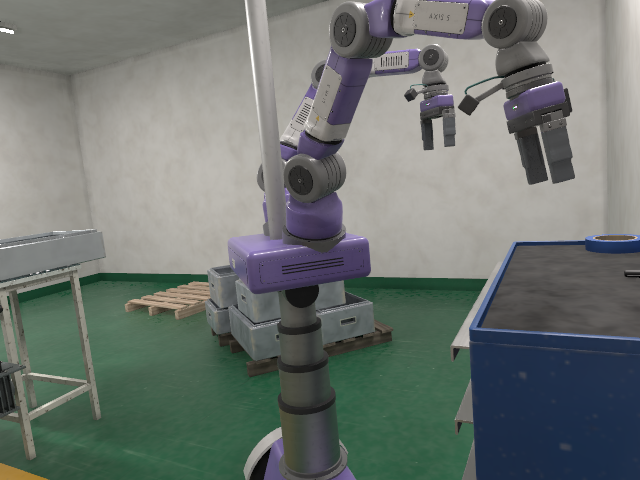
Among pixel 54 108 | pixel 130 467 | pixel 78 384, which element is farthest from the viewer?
pixel 54 108

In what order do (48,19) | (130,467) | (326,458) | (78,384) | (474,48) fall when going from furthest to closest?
(48,19) → (474,48) → (78,384) → (130,467) → (326,458)

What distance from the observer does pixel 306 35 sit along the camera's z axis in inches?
185.58

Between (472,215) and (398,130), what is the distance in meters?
1.067

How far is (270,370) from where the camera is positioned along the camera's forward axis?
9.541ft

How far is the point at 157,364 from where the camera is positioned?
3222 millimetres

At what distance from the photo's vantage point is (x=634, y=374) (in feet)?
1.640

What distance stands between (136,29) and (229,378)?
12.814 feet

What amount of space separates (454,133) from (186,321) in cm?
354.7

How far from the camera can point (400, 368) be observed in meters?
2.789

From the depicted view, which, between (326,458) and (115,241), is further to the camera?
(115,241)

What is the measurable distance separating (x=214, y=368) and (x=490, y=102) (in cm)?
315.3

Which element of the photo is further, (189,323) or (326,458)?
(189,323)

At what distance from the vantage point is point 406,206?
452.4cm

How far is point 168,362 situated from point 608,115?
3.753 meters

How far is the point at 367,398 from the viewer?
2.453 metres

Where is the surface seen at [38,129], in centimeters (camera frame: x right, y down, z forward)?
(-363.7, -142.8, 597.9)

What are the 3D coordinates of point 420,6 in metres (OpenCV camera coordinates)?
(0.160, -0.371, 0.735)

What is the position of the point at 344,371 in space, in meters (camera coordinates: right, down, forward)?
(0.149, 0.801, 2.820)

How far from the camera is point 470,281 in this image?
14.276 feet

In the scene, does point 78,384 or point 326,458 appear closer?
point 326,458

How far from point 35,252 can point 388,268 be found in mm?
3243

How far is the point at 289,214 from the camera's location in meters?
1.076
